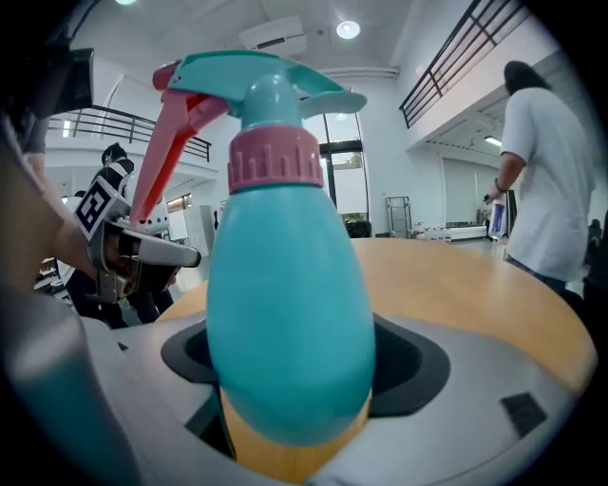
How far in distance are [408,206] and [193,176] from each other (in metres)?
5.700

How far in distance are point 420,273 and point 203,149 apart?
528.2cm

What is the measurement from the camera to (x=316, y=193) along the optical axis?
0.138 m

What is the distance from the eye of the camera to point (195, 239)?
3.968 m

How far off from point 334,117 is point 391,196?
102.26 inches

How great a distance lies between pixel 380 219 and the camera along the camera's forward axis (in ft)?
10.891

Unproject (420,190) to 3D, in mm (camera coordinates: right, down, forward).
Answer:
(3014, -1306, 2878)

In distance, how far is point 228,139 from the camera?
347.8cm

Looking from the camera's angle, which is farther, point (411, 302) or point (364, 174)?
point (364, 174)

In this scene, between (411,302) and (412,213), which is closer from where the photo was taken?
(411,302)

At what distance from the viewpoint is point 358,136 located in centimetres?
310.4

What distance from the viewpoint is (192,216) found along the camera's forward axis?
379.7 cm

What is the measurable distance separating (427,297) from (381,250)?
0.327m

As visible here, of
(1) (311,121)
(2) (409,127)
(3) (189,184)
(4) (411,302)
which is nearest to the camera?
(4) (411,302)

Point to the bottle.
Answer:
[285,285]

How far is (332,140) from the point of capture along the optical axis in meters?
3.263

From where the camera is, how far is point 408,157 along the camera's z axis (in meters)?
2.758

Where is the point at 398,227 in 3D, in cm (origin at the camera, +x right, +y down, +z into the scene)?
(241.4, -36.3, 313.1)
